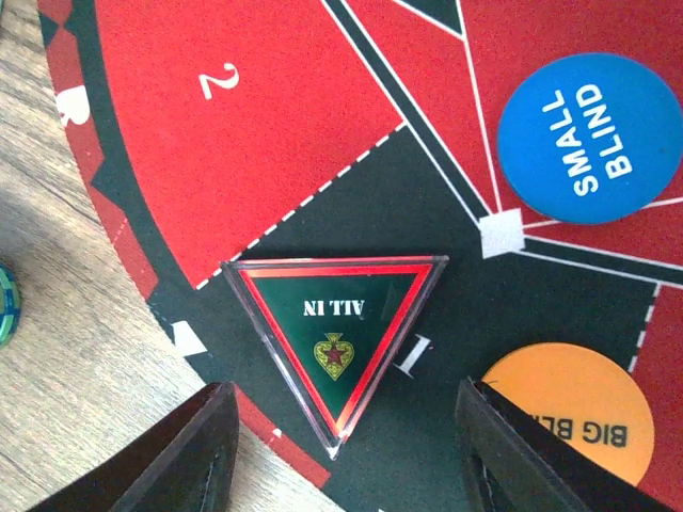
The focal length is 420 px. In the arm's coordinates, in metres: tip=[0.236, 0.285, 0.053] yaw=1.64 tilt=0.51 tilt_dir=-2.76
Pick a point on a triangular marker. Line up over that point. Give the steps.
Triangular marker: pixel (333, 319)
Spot straight below the gripper: (364, 371)
Error right in the image ≈ -0.010 m
Error up in the image ≈ 0.017 m
Image right, in the arm's axes = (cos(yaw), sin(yaw)) = (cos(1.64), sin(1.64)) = (-0.069, 0.998)
Image up, in the arm's axes = (-sin(yaw), cos(yaw)) = (-0.998, -0.069)
Move = error right × image right + error up × image up = -0.010 × (-0.069, 0.998) + 0.017 × (-0.998, -0.069) = (-0.016, -0.011) m
Goal = tip + move = (0.236, 0.285) + (-0.016, -0.011) = (0.220, 0.274) m
Distance to move = √((-0.016)² + (-0.011)²) = 0.019 m
Lined up before moving (within 0.02 m)? 0.019 < 0.02, so yes
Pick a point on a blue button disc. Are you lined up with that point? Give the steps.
Blue button disc: pixel (591, 127)
Spot straight below the gripper: (364, 371)
Error right in the image ≈ 0.065 m
Error up in the image ≈ 0.072 m
Image right, in the arm's axes = (cos(yaw), sin(yaw)) = (cos(1.64), sin(1.64)) = (-0.069, 0.998)
Image up, in the arm's axes = (-sin(yaw), cos(yaw)) = (-0.998, -0.069)
Move = error right × image right + error up × image up = 0.065 × (-0.069, 0.998) + 0.072 × (-0.998, -0.069) = (-0.076, 0.060) m
Goal = tip + move = (0.236, 0.285) + (-0.076, 0.060) = (0.160, 0.345) m
Distance to move = √((-0.076)² + 0.060²) = 0.097 m
Lined up (within 0.02 m)? 0.097 ≥ 0.02, so no
